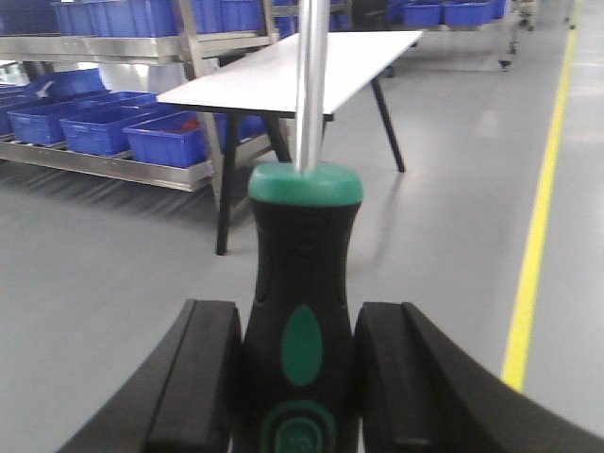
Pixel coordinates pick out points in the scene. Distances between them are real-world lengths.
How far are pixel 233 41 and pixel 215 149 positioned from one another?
0.491 metres

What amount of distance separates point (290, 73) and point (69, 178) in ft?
5.950

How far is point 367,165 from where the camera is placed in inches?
105.64

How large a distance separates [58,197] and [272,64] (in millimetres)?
1566

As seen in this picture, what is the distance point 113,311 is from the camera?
1.775 meters

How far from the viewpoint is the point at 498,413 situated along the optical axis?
73 mm

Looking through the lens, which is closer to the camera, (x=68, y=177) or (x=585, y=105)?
(x=68, y=177)

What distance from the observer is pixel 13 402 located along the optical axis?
1.445 meters

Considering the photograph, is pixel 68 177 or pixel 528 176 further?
pixel 68 177

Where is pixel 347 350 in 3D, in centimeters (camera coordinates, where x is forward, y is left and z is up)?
(10.4, -1.0, -3.1)

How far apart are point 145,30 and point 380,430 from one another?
1.913 m

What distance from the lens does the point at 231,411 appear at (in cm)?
9.4

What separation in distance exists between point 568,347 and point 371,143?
70.14 inches

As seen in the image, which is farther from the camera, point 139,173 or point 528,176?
point 528,176

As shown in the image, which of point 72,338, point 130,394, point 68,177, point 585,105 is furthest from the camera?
point 585,105

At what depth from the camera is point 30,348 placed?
5.401 feet

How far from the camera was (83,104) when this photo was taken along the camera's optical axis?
2833 millimetres

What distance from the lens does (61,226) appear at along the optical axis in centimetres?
239.9

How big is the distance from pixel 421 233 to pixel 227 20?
1281 millimetres

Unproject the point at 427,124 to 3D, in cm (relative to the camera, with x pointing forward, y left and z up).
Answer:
(314.7, -84.0, 59.1)

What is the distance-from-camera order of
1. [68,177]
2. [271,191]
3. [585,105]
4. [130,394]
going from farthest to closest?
[585,105] > [68,177] > [271,191] > [130,394]

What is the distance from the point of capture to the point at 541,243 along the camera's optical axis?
1.891m

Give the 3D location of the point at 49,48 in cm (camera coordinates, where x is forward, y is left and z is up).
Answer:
(197.9, 105.9, 68.8)
